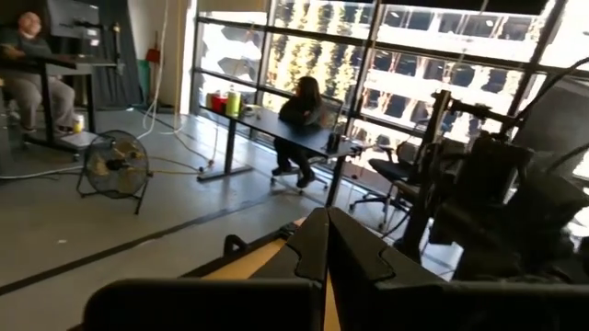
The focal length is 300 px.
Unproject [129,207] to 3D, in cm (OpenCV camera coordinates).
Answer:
(-137.2, 31.7, 241.2)

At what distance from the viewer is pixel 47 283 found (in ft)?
5.108

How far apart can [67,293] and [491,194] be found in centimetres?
195.7

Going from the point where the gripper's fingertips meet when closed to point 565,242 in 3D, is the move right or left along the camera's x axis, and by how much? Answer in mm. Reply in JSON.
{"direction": "right", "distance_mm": 241}

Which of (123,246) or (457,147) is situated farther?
(123,246)

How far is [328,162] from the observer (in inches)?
144.40

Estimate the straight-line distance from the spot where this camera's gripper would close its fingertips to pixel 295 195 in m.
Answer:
3.160

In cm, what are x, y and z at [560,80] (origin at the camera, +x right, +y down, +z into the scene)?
(74.7, -25.0, 83.5)

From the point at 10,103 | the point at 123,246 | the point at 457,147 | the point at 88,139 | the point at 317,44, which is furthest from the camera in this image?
the point at 317,44

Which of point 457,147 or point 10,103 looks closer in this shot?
point 457,147

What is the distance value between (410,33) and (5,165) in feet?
13.338

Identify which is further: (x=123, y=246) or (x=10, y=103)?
(x=10, y=103)

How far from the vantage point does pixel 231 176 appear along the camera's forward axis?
345.9 cm

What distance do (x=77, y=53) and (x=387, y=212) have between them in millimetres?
3759

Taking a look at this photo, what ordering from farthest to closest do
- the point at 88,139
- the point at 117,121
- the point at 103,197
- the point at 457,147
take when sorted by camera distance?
the point at 117,121 > the point at 88,139 > the point at 103,197 > the point at 457,147

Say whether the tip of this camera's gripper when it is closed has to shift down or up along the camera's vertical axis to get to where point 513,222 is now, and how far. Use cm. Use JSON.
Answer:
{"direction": "down", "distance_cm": 3.5}

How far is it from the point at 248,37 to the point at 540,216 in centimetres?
491.3

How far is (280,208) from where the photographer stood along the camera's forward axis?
9.676ft

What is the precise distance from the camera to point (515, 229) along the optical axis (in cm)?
29.3

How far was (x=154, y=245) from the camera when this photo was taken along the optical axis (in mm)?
2051

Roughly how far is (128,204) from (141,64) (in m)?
3.328

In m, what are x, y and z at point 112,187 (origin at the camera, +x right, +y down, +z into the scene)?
(-1.490, 0.151, 2.382)

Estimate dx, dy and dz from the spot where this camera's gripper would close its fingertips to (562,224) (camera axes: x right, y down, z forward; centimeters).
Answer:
(23.8, 3.4, 16.6)

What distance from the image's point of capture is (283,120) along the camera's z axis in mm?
2942

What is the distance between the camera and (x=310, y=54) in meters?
4.045

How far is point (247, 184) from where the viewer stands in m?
3.344

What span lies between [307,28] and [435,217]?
13.555 ft
